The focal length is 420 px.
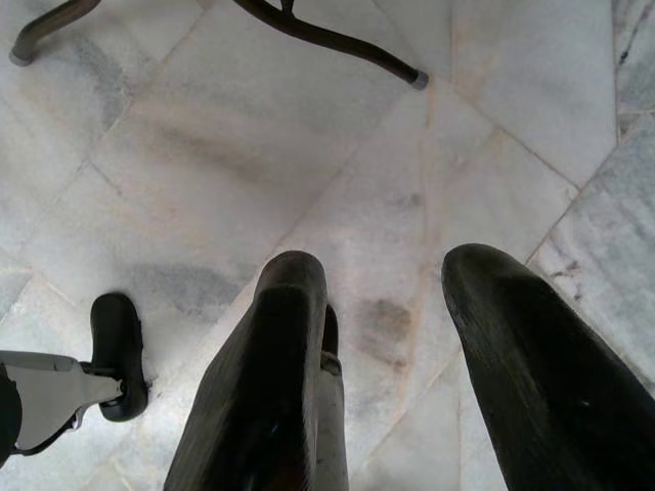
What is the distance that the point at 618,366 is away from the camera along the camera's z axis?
6.0 centimetres

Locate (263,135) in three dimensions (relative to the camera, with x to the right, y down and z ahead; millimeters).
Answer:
(-96, -158, 624)

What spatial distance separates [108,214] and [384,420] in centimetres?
52.2

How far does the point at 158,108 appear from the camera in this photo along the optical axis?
24.54 inches

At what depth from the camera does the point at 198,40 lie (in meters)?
0.619

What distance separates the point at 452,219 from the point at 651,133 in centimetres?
33.4

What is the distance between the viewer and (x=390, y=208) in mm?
625

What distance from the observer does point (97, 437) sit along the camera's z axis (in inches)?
24.68

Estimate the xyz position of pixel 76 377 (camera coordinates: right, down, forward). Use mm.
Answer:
(-275, 151, 453)

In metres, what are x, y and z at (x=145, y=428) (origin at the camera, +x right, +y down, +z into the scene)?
(-0.274, 0.285, 0.625)

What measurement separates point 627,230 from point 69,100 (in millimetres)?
874

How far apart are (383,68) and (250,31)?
0.678 ft

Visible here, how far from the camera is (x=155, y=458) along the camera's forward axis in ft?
2.046

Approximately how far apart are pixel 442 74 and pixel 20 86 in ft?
2.084

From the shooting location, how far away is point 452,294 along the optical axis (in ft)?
0.311

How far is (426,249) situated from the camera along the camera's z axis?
0.625 m

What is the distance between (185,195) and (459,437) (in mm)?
551

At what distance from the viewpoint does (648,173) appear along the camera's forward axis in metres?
0.632
